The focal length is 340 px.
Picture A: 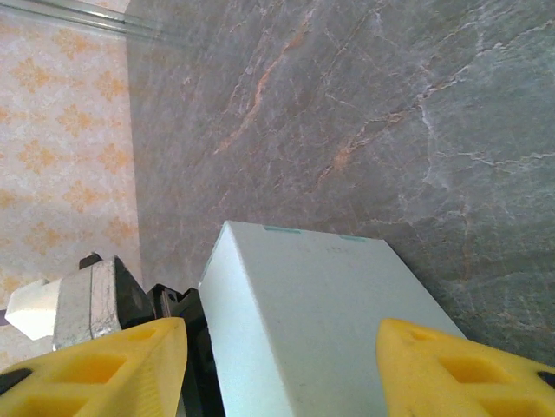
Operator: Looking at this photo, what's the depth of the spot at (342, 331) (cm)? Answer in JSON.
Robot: {"answer_cm": 11.4}
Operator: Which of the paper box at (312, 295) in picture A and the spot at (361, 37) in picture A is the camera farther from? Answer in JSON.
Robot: {"answer": "spot at (361, 37) in picture A"}
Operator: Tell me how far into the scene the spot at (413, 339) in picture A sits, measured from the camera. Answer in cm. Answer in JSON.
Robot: {"answer_cm": 7.7}
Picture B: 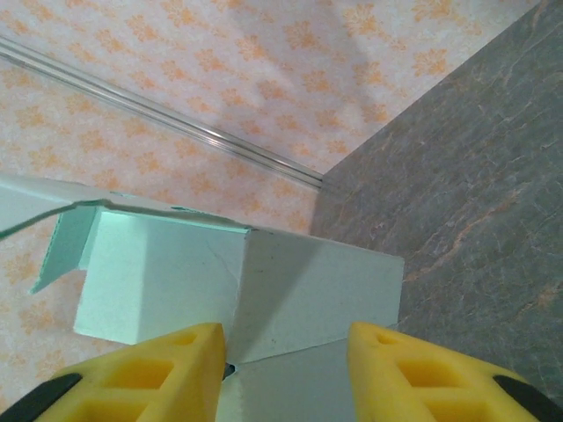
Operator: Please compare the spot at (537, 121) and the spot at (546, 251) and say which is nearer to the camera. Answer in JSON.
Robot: {"answer": "spot at (546, 251)"}
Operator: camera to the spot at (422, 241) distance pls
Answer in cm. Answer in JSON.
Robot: {"answer_cm": 43.2}
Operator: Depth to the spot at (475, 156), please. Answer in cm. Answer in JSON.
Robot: {"answer_cm": 39.9}
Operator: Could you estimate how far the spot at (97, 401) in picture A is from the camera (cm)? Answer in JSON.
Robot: {"answer_cm": 5.5}
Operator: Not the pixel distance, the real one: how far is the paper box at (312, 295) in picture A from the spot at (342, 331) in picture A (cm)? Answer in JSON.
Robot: {"answer_cm": 1.6}
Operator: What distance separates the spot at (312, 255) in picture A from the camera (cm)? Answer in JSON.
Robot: {"answer_cm": 14.6}
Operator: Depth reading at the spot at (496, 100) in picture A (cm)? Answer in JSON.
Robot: {"answer_cm": 14.5}
